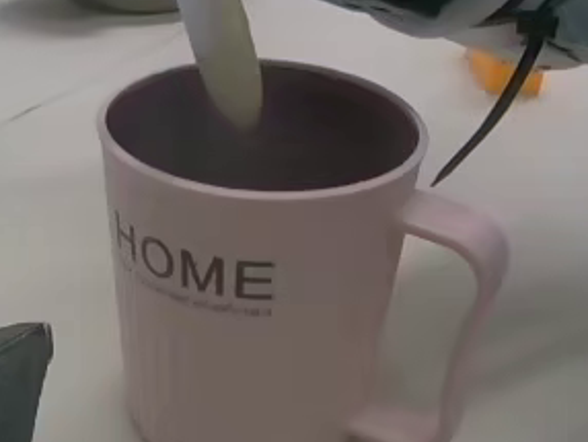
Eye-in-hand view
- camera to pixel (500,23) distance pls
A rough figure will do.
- 11 inches.
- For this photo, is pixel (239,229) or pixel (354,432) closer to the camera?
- Pixel (239,229).
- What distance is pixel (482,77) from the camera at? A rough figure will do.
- 19 inches.
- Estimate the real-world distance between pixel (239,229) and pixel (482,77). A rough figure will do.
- 13 inches.
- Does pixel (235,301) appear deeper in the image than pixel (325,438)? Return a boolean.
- False
